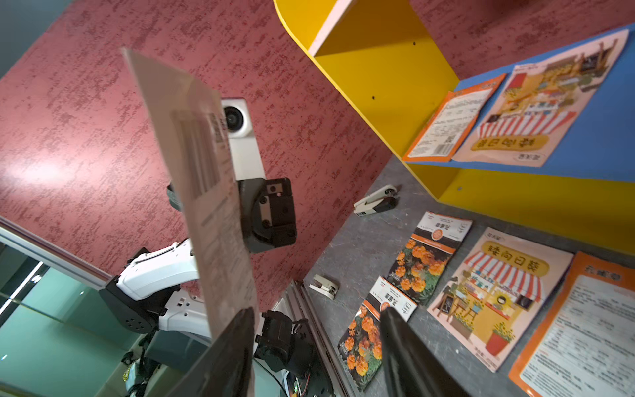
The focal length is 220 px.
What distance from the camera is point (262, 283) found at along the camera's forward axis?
0.794 m

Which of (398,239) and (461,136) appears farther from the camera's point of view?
(398,239)

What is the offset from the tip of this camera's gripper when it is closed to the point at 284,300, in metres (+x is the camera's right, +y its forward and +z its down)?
(-0.099, 0.683, 0.296)

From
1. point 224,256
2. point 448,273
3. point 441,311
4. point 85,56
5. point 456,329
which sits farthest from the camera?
point 85,56

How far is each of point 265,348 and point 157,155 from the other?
576 mm

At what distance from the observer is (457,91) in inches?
17.47

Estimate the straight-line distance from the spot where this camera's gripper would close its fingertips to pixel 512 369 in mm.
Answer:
332

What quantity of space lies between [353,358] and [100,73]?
898 millimetres

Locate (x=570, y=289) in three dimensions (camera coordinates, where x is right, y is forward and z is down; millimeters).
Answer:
(313, 269, 108)

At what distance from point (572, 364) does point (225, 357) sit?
36.7cm

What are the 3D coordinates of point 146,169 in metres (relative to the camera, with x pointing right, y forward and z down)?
(-0.488, 0.651, -0.067)

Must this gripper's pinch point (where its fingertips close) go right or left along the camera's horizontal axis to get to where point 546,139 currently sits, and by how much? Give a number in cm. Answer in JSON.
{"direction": "right", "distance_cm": 26.2}

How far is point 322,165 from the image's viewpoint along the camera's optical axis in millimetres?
807

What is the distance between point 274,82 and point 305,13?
37.9cm

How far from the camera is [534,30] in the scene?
432mm

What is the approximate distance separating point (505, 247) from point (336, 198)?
539 mm

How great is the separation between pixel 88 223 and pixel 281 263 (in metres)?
0.574

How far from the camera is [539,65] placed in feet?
1.045

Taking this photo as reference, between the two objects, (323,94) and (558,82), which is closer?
(558,82)

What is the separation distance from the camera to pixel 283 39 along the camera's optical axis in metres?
0.718

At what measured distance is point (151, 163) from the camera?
2.142 feet

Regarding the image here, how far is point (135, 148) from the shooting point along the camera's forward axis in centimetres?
63.6

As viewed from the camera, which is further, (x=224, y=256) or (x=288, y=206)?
(x=288, y=206)

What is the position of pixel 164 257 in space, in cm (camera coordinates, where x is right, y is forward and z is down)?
(-24.0, 35.9, 9.5)

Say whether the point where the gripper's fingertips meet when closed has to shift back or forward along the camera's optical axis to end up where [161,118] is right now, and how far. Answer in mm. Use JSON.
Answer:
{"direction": "back", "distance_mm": 26}

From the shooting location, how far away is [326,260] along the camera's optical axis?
0.727 m

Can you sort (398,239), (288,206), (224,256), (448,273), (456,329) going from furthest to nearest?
(398,239) > (448,273) > (456,329) > (288,206) > (224,256)
